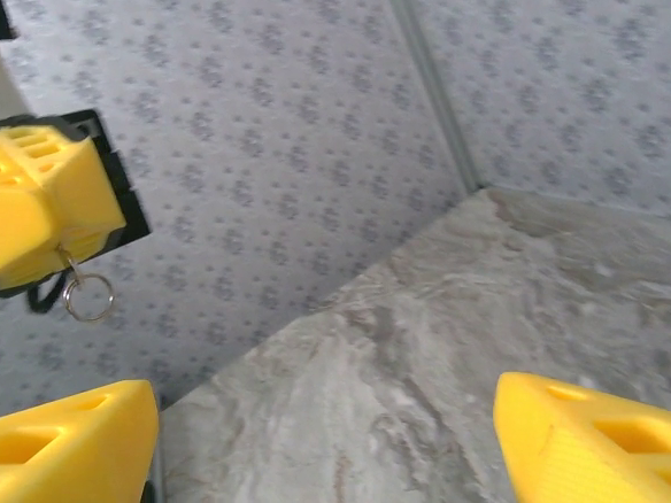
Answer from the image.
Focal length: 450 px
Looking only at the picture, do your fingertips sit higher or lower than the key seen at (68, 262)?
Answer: Lower
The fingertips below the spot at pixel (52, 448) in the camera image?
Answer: No
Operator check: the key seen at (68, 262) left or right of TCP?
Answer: Left
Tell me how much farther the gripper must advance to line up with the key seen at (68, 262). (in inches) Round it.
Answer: 3 in
